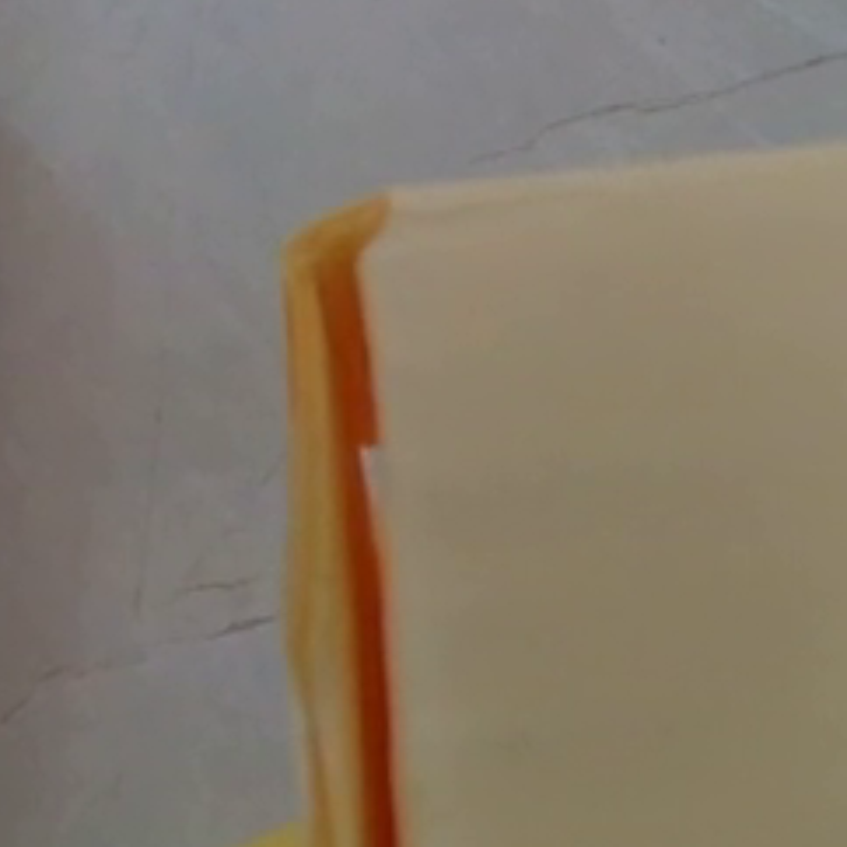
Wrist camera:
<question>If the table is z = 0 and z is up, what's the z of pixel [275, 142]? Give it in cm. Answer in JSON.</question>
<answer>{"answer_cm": 0.0}</answer>
